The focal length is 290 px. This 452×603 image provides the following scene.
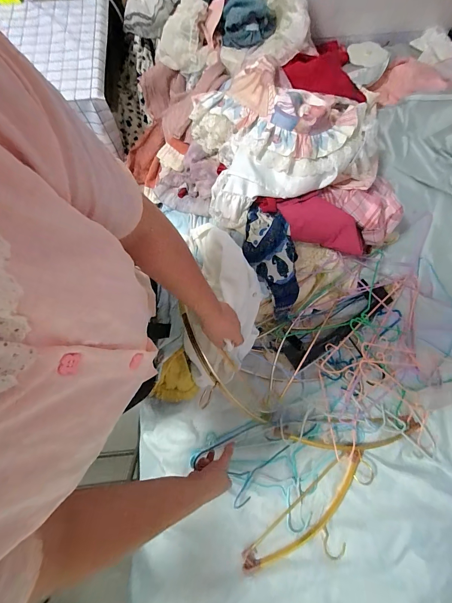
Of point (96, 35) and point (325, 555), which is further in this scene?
point (96, 35)

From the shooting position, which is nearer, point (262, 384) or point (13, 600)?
point (13, 600)

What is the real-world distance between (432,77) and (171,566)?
1.559 m

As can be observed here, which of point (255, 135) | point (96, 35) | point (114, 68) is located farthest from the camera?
point (114, 68)

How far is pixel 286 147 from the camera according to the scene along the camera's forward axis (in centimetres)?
65.3

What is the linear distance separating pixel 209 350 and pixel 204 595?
1.647ft

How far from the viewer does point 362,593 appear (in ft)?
2.099

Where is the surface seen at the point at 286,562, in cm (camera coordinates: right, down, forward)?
(13.9, 57.2, 67.2)

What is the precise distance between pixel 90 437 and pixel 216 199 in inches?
23.31

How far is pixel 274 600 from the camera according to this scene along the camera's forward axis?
0.618m

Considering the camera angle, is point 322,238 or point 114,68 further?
point 114,68

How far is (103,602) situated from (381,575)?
1.252 metres

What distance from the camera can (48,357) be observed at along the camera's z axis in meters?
0.218

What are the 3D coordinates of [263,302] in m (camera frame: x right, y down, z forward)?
(0.104, -0.004, 0.768)

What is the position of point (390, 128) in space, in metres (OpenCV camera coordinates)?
(0.575, -0.605, 0.930)

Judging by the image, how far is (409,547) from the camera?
0.637 m

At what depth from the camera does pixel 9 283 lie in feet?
0.537

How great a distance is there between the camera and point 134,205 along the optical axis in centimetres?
31.8

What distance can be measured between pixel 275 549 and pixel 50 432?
2.226 ft

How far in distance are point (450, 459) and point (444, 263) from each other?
0.538 metres

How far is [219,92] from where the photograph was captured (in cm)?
68.5

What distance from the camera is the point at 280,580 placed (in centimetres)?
64.6

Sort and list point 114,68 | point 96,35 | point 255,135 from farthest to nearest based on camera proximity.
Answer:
point 114,68 > point 96,35 > point 255,135
